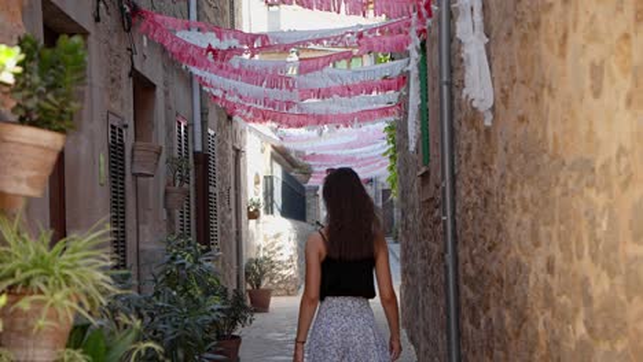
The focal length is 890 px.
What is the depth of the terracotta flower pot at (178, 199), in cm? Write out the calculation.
Endpoints: (164, 198), (187, 198)
True size ~ 21.8 cm
Size in pixels = 187 - 164 = 23 px
Depth = focal length * true size / size in pixels = 890 * 21.8 / 23 = 843.6 cm
